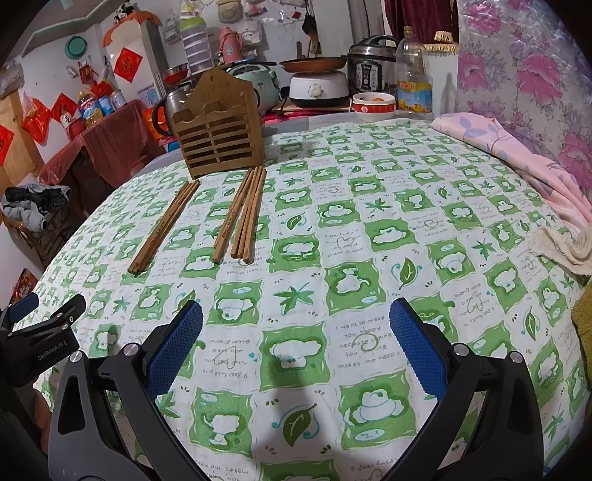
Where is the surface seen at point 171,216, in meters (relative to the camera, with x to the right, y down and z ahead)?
(-0.179, -0.029, 0.289)

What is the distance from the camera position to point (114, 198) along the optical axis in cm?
44.8

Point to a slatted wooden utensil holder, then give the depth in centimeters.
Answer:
[220,134], 33.7 centimeters

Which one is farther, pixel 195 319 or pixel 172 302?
pixel 172 302

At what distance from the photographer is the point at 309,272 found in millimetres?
185

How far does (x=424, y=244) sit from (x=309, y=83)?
2.307 feet

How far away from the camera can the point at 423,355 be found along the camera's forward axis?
0.070 meters

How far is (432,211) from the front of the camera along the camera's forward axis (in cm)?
21.5

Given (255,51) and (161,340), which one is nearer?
(161,340)

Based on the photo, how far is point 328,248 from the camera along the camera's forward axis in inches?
7.92

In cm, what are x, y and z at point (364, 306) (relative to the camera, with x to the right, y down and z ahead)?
(4.8, 4.9, 15.1)

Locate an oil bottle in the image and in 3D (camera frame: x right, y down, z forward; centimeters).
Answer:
(415,83), at (31.9, -41.3, 44.9)

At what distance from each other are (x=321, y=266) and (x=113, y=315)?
21.8 centimetres

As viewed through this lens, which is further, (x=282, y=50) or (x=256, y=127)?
(x=282, y=50)

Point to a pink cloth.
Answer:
[531,160]

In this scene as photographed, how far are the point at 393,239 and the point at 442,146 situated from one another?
0.992ft

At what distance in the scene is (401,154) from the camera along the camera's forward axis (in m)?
0.330

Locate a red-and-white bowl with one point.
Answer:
[373, 106]

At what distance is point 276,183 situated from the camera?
316mm

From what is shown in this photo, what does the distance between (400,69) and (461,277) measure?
0.621 m

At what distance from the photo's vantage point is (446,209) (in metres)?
0.212
